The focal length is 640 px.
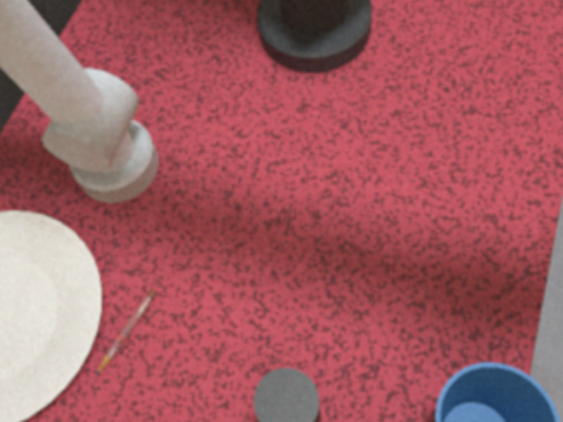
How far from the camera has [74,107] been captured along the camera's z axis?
0.557m

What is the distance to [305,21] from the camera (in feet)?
2.259

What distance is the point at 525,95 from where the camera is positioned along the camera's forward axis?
695 mm

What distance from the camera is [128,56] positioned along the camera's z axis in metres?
0.758

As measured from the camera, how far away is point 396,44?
0.737 meters

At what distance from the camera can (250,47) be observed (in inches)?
29.54

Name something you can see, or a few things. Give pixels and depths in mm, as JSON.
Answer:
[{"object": "cylinder", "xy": [288, 407], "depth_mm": 504}, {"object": "pen", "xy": [128, 328], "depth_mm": 602}]

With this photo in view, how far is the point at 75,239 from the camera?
63.9 centimetres

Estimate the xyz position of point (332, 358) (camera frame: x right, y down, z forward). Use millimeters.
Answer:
(45, 132, 587)

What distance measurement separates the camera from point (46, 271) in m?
0.638

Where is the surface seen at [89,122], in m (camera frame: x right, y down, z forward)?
(-0.174, -0.080, 0.574)
